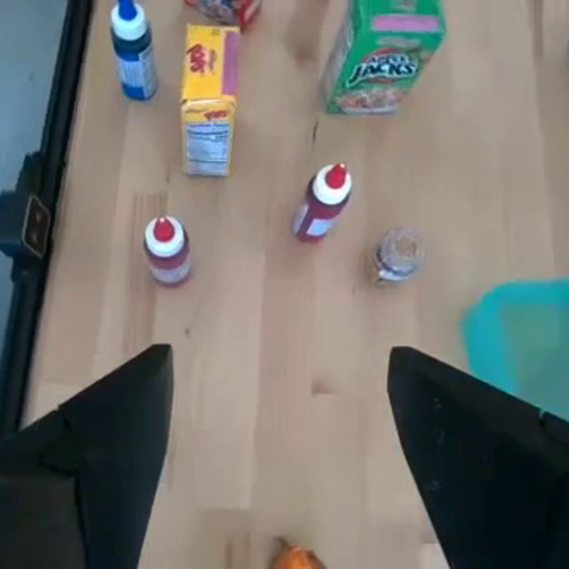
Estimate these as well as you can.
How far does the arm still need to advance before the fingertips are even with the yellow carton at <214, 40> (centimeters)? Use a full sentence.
The fingertips would draw level with the yellow carton at <214, 40> after a forward move of 32.3 cm.
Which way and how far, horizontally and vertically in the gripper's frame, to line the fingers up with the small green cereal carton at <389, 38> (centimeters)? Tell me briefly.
It's 11.1 cm right and 9.4 cm up.
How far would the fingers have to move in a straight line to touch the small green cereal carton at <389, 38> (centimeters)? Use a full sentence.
Right now, the small green cereal carton at <389, 38> is 38.8 cm from the gripper tips.
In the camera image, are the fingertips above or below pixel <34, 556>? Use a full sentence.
In the camera image, the fingertips are above pixel <34, 556>.
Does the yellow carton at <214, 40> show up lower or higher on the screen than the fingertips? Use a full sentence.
The yellow carton at <214, 40> is higher in the image.
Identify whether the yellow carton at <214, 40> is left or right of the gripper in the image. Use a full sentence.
To grasp the yellow carton at <214, 40>, the jaws have to slide left.
